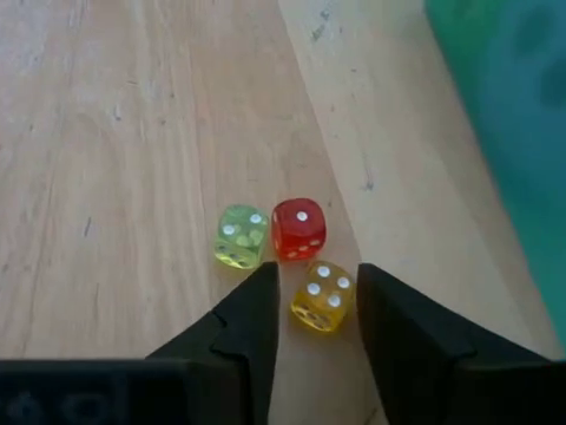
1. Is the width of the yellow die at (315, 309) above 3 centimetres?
no
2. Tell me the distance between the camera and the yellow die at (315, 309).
The camera is 10.0 centimetres from the yellow die at (315, 309).
